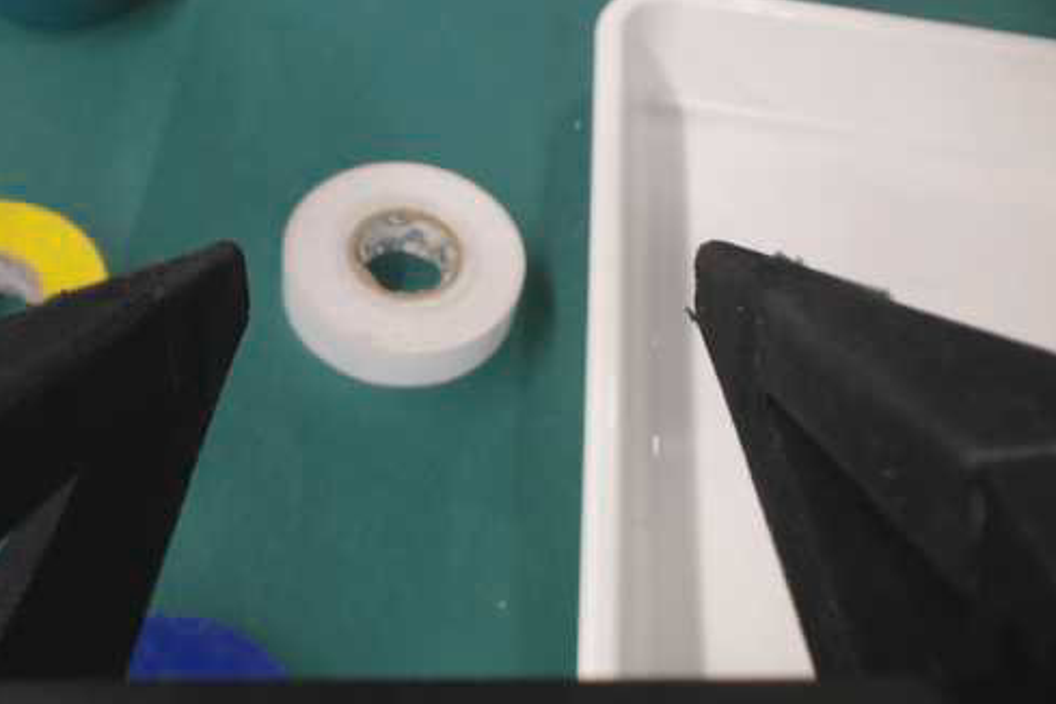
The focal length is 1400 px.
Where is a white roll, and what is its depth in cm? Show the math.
Position in the image: (391, 337)
Edge pixels: (283, 274), (523, 274)
Apparent size = 523 - 283 = 240 px
Real size ~ 7.4 cm
Depth = focal length * real size / apparent size = 1400 * 7.4 / 240 = 43.2 cm
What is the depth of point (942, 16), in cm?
58.7
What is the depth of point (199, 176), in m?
0.470
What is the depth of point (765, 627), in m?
0.394
